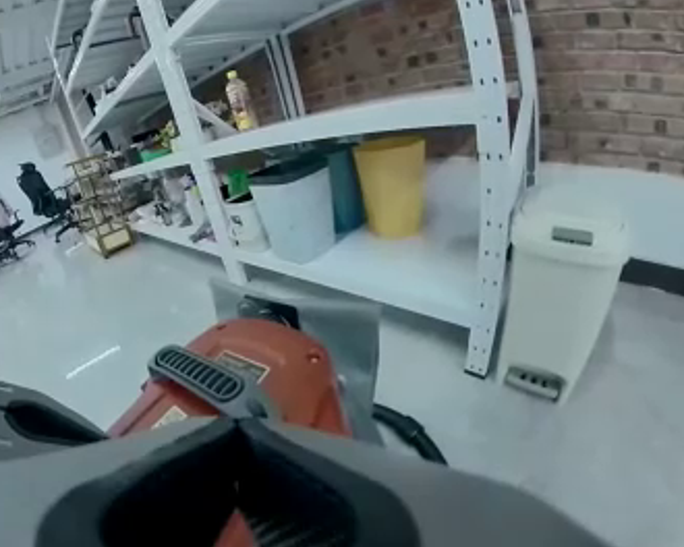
Between the spot at pixel (127, 83) and the spot at pixel (401, 444), the one more in the foreground is the spot at pixel (401, 444).
The distance separating the spot at pixel (3, 204) and the spot at pixel (430, 239) is roughly 189 inches.
In camera coordinates, the spot at pixel (430, 239) has a depth of 39 inches.
